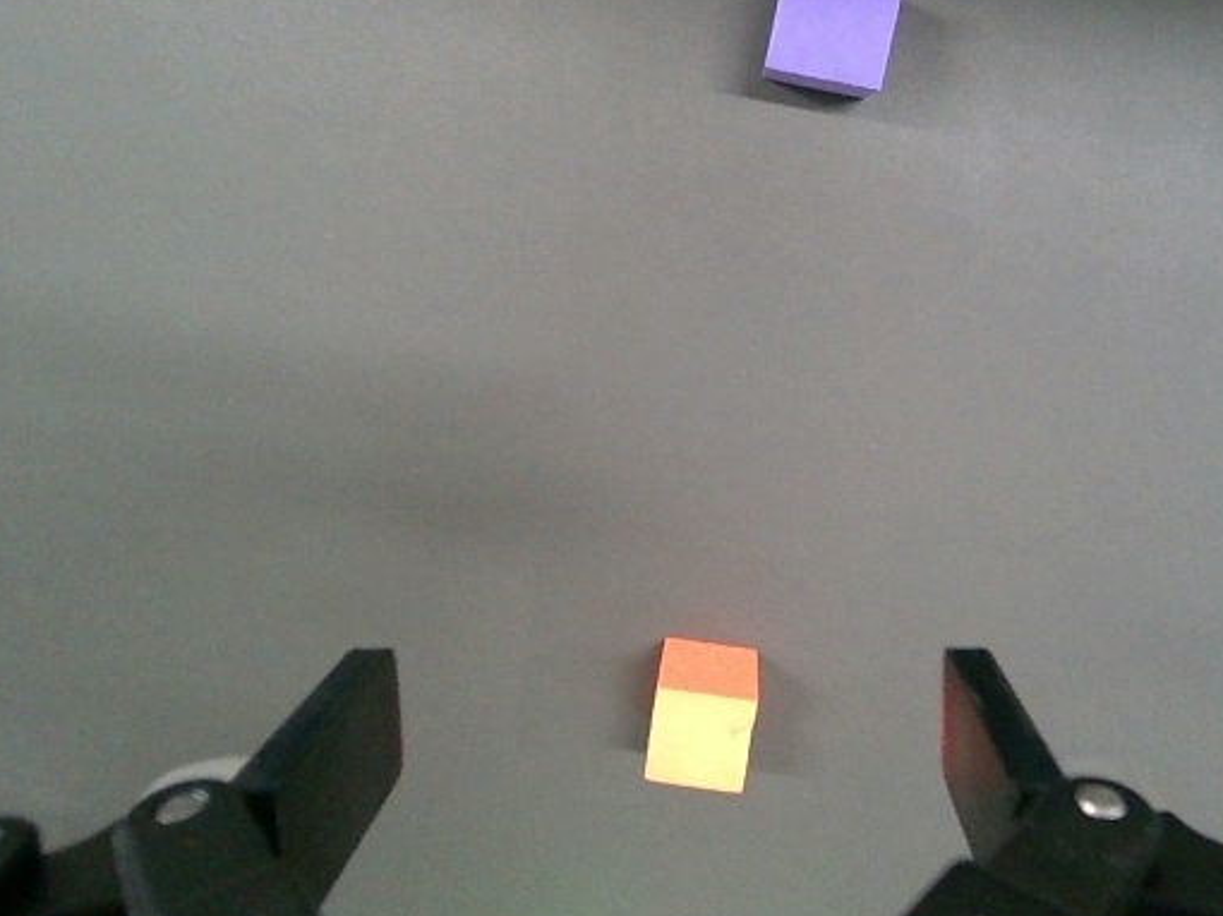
Operator: Based on the photo, is the orange block at column 708, row 718 too wide to grip with fingers that open to 100mm?
Robot: no
Operator: The purple block at column 835, row 22 doesn't move. Which direction in the frame, up or down, does the orange block at column 708, row 718 have to travel to reach it?
Robot: up
Operator: Should the purple block at column 835, row 22 be slid right or left to be centred horizontally, assuming the camera doesn't move?
Robot: left
